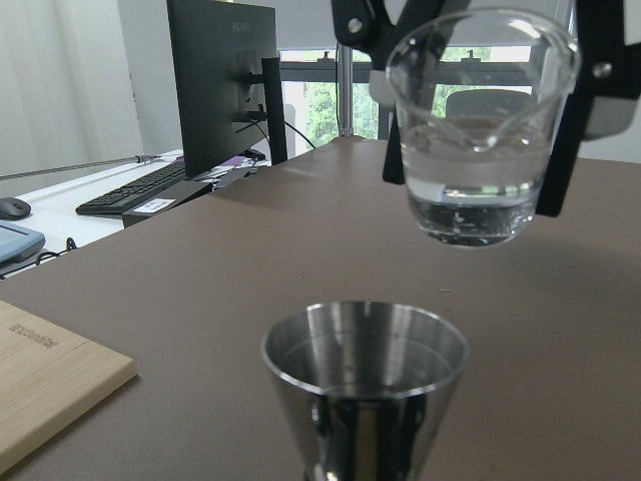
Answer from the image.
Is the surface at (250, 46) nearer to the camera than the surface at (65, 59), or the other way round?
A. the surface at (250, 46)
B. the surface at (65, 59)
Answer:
A
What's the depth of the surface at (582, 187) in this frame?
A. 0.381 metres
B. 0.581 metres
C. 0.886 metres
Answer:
C
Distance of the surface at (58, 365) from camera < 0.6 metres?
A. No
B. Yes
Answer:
B
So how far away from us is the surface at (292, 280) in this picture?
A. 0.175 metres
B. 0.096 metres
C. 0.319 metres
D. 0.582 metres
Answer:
D
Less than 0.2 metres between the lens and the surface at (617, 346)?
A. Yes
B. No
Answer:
B
